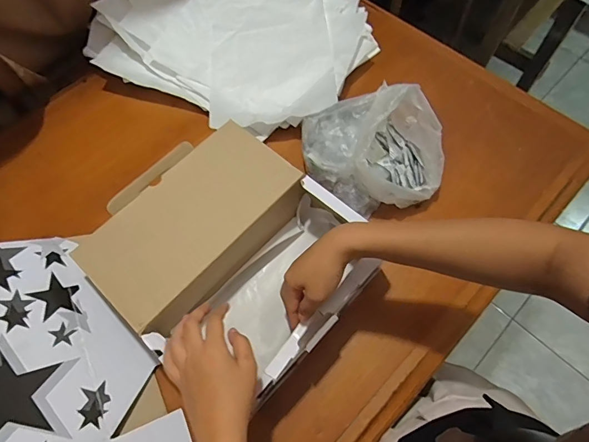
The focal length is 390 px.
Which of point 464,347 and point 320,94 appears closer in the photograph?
point 320,94

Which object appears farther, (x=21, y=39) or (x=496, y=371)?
(x=496, y=371)

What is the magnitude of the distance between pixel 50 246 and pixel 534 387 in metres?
1.275

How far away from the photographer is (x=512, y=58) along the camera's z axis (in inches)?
55.89

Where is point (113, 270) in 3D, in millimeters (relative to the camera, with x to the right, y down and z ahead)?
(-223, 61, 480)

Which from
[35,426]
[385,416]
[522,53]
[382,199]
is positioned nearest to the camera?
[35,426]

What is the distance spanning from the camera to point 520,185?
0.609m

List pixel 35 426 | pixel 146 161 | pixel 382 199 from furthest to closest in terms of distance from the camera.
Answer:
pixel 146 161 > pixel 382 199 > pixel 35 426

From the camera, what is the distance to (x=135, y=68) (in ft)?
2.238

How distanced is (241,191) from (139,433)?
1.046 ft

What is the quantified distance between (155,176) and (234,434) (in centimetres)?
33.6

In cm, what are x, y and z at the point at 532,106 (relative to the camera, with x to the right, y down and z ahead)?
(40.4, -19.4, 66.3)

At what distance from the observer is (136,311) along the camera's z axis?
0.457 metres

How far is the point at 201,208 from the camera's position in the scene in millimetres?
526

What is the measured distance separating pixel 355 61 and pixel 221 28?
0.865 ft

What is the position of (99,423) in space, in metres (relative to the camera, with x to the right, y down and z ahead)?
(-0.221, 0.230, 0.442)

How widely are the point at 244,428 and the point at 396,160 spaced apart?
16.16 inches

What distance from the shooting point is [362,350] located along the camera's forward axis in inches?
20.16

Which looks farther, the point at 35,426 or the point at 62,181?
the point at 62,181

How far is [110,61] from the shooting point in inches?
26.78

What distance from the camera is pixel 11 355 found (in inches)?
16.98

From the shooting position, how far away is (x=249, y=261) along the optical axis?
572mm

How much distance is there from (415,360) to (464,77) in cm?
49.4
